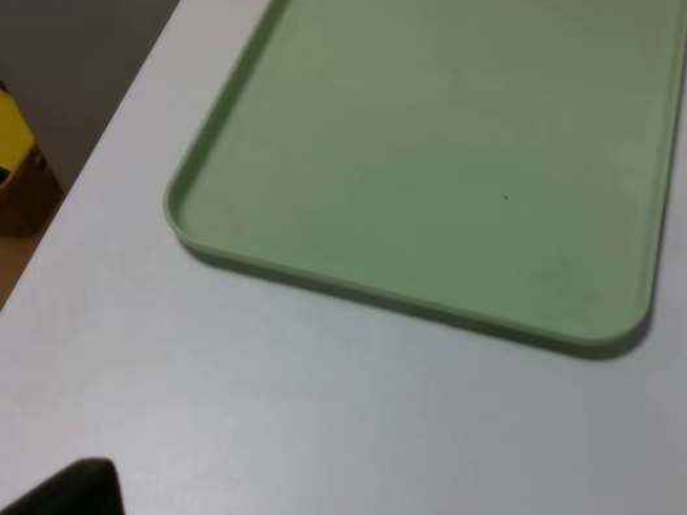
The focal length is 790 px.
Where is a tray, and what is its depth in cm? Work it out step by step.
Position in the image: (443, 139)
Edges: (209, 117), (668, 180)
Size in pixels = sqrt((668 - 209)^2 + (180 - 117)^2) = 463 px
Actual size: about 27.0 cm
Distance from the camera = focal length * actual size / size in pixels = 790 * 27.0 / 463 = 46.1 cm
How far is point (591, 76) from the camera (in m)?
0.502
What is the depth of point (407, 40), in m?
0.517
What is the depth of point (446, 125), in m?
0.479
